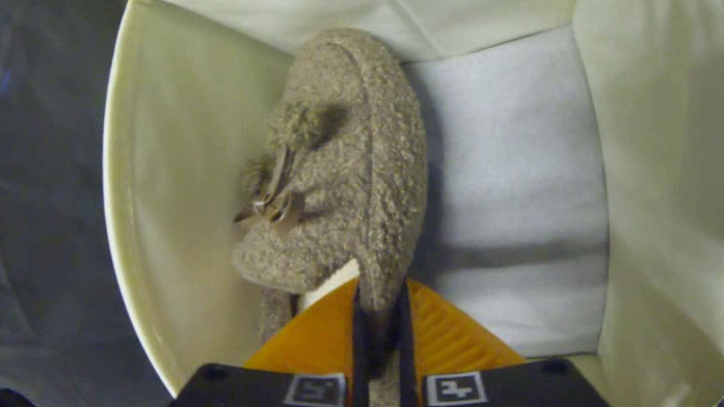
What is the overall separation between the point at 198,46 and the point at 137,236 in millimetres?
103

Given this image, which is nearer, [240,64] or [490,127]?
[240,64]

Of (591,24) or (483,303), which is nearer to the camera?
(591,24)

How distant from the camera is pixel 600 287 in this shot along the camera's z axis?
0.550ft

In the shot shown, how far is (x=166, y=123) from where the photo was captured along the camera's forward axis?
5.07 inches

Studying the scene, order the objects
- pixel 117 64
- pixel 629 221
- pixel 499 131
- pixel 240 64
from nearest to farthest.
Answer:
pixel 117 64 < pixel 629 221 < pixel 240 64 < pixel 499 131

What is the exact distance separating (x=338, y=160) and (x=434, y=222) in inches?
3.53

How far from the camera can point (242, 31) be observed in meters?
0.15

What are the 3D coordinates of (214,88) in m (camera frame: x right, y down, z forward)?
(-0.074, -0.062, 0.147)

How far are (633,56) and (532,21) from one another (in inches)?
2.98

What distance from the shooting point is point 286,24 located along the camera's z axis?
141 millimetres

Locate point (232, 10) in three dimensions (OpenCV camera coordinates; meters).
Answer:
(-0.062, -0.097, 0.123)

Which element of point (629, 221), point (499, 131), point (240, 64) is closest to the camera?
point (629, 221)

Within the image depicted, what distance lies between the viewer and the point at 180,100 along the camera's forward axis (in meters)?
0.13

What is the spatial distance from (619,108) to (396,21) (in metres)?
0.12

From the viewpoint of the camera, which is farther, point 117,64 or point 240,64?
point 240,64

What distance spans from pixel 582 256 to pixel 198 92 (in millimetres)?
232

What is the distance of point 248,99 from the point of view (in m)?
0.17

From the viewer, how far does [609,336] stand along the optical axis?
154 millimetres

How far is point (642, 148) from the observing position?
0.10 meters

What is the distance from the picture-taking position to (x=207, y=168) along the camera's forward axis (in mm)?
151

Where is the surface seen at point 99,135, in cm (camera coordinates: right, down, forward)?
(-39.1, -9.4, 38.3)

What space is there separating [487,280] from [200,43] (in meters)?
0.22
